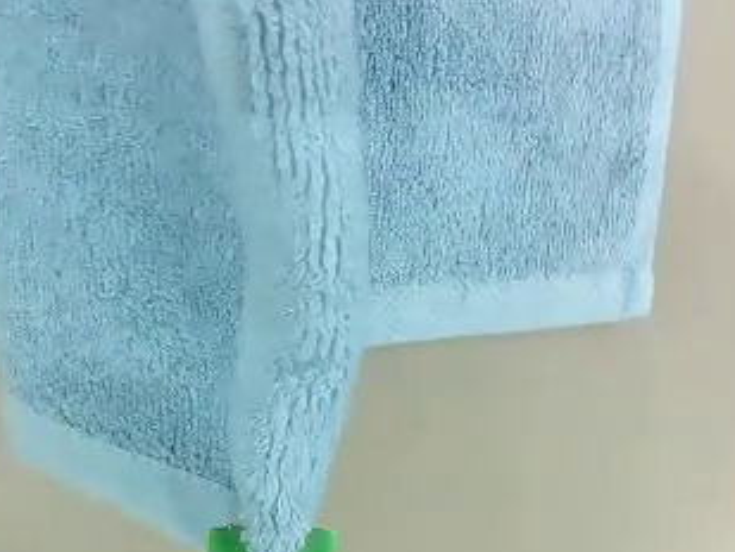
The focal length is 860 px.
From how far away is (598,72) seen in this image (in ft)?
0.802

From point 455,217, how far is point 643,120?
68mm

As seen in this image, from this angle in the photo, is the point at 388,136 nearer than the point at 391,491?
Yes

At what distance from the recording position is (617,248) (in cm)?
26.9

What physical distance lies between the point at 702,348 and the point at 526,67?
12.8 centimetres

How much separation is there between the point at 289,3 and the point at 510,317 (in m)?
0.161

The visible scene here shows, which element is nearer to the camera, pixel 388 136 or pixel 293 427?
pixel 293 427

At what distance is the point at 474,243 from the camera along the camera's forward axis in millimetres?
253

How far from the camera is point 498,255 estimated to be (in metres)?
0.257

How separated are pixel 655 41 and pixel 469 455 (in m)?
0.146

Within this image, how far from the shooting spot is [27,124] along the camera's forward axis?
187 mm

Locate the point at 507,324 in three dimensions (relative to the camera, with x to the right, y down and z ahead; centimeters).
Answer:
(4.4, 1.5, 26.7)

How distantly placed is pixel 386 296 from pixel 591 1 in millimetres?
105

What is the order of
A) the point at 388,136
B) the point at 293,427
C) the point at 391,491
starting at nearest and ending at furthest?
the point at 293,427, the point at 388,136, the point at 391,491

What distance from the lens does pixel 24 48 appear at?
0.594 feet

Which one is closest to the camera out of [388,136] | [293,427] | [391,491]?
[293,427]

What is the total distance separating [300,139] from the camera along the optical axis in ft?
0.428

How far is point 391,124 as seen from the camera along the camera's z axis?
9.11 inches

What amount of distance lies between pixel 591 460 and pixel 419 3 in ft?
0.561

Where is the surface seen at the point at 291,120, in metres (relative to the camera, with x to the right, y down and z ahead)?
(-0.011, -0.024, 0.129)

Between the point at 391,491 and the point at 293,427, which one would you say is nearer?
the point at 293,427

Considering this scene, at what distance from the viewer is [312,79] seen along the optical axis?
0.423 ft

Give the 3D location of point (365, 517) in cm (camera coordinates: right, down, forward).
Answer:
(0.0, 8.0, 28.0)
